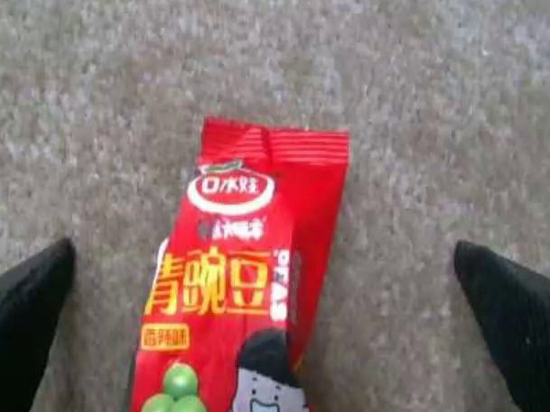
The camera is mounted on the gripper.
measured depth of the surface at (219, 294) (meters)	0.104
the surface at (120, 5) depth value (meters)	0.129
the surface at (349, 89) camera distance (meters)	0.135
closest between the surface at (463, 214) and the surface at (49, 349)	surface at (49, 349)
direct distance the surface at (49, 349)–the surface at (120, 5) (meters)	0.077
